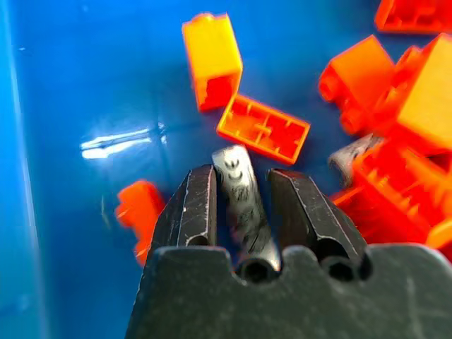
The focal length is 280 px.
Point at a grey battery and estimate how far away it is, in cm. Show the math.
Position in the image: (251, 232)
Edges: (230, 215), (262, 206)
Apparent size = √((262 - 230)² + (215 - 206)²) = 33 px
Real size ≈ 1.3 cm
Distance = focal length × real size / apparent size = 280 × 1.3 / 33 = 11.0 cm
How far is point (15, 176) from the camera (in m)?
0.101
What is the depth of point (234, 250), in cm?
10.7
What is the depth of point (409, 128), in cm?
8.1
